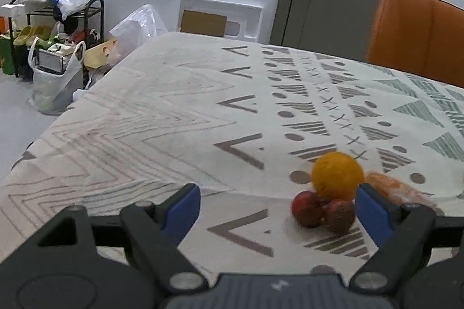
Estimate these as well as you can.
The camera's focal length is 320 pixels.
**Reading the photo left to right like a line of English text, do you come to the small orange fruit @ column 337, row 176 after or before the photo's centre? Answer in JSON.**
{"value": "after"}

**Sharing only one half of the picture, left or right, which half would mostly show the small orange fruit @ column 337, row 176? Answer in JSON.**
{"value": "right"}

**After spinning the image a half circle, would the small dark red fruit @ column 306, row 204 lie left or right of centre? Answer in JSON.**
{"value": "left"}

